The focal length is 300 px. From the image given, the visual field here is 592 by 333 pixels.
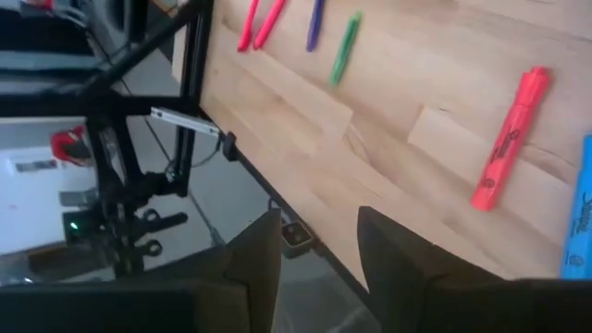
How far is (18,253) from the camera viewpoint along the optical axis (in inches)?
183.77

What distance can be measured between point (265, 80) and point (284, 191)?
0.619 ft

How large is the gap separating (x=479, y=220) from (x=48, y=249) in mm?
6372

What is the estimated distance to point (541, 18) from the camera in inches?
8.99

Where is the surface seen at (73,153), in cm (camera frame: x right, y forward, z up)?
(-341.6, 462.7, 24.1)

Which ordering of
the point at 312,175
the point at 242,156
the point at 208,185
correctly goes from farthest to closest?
the point at 208,185 > the point at 242,156 > the point at 312,175

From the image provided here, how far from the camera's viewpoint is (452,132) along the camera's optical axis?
0.289m

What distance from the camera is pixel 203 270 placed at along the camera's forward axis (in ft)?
0.204

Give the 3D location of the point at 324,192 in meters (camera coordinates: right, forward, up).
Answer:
(0.045, 0.434, -0.035)

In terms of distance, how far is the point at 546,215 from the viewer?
243 mm

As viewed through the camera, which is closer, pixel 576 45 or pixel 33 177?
pixel 576 45

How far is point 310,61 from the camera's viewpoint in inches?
16.47

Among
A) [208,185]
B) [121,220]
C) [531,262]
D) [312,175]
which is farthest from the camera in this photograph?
[208,185]

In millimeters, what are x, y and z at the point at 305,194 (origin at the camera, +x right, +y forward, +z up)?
(20, 467, -41)

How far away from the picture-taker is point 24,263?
15.472 ft

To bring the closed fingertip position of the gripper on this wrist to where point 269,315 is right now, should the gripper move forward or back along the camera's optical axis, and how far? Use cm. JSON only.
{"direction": "back", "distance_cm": 2.9}

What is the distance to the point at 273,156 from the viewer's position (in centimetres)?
51.6

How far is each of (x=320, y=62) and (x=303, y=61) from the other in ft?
0.107

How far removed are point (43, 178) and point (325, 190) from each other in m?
5.859

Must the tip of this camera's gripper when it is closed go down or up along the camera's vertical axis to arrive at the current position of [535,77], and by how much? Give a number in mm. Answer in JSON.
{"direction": "up", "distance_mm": 87}

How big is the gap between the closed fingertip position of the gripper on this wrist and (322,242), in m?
0.356

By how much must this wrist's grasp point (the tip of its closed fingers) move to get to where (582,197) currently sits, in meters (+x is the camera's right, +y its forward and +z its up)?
(0.197, 0.104, -0.002)

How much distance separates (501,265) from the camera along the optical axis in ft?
0.894

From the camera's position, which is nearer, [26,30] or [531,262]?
[531,262]

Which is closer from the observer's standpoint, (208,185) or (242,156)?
(242,156)

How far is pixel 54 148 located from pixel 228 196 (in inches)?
148.14

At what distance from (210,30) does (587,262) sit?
0.664 metres
